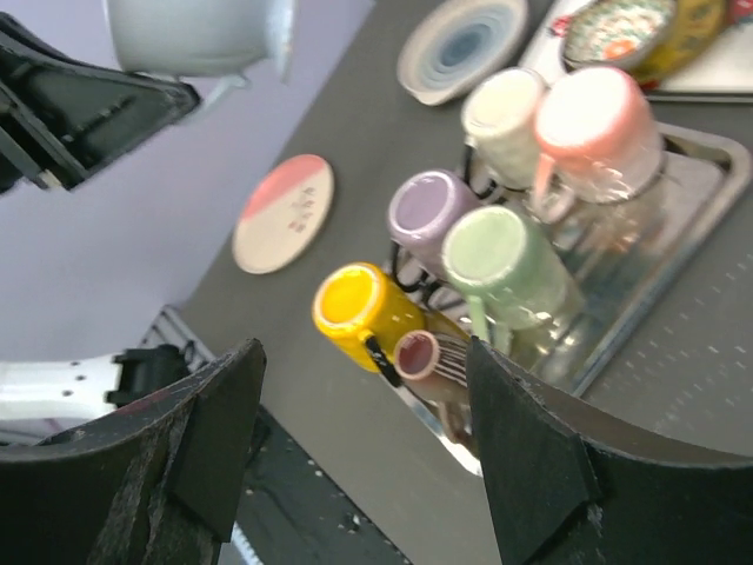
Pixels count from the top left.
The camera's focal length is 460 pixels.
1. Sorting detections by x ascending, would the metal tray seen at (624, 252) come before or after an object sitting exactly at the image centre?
after
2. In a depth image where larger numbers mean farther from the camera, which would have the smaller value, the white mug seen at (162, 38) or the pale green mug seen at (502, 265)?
the white mug
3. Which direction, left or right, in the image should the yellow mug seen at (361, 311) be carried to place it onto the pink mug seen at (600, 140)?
right
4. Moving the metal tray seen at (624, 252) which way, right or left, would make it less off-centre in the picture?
left
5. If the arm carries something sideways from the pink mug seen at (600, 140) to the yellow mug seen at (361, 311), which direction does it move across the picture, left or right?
left
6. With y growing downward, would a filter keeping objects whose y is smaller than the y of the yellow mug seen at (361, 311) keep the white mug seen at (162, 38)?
yes
